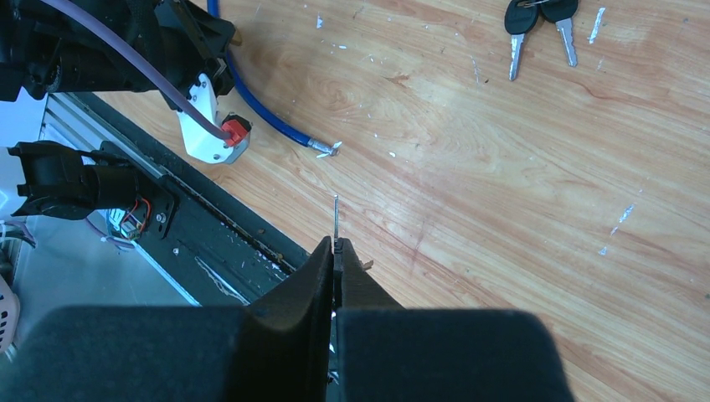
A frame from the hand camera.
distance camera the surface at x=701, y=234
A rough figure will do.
I'd say 10 inches.
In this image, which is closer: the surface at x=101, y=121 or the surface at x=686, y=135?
Looks like the surface at x=686, y=135.
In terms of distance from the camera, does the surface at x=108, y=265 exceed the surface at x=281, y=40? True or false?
true
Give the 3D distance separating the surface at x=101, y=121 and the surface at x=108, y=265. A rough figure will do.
I'd say 9 inches.
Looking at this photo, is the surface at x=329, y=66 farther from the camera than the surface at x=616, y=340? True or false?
true
